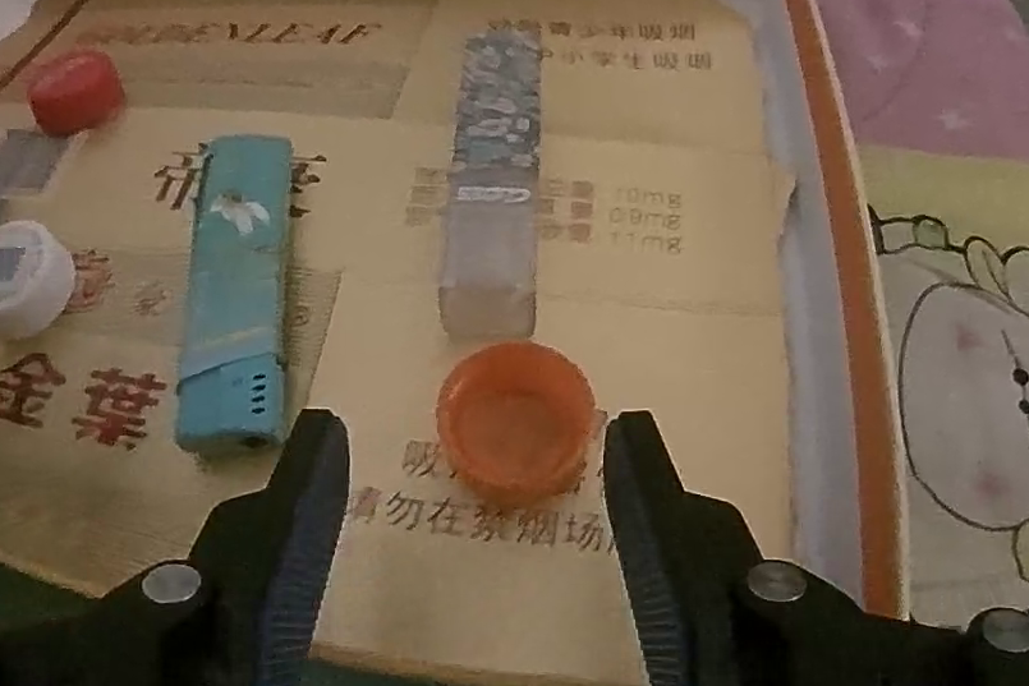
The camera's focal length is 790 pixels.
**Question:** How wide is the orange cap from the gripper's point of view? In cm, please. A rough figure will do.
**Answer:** 3 centimetres

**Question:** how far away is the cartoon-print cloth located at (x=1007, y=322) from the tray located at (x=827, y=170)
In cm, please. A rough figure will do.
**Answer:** 6 centimetres

